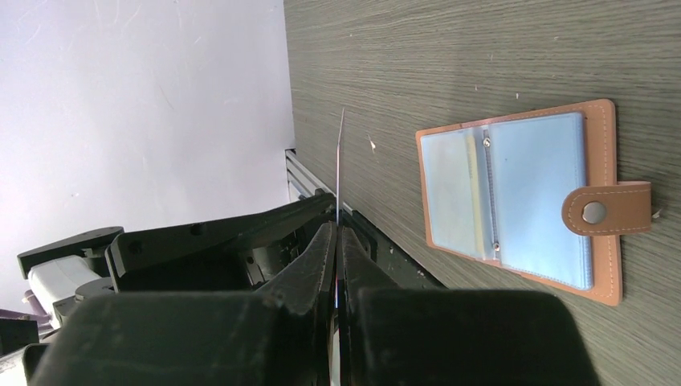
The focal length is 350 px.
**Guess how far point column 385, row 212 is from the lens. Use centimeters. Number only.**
39.4

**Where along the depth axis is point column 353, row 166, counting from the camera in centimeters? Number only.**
45.2

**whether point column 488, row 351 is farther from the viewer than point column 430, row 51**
nope

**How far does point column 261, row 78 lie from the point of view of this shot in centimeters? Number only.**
68.7

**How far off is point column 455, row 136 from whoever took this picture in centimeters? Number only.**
25.1

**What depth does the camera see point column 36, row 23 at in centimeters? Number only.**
52.2

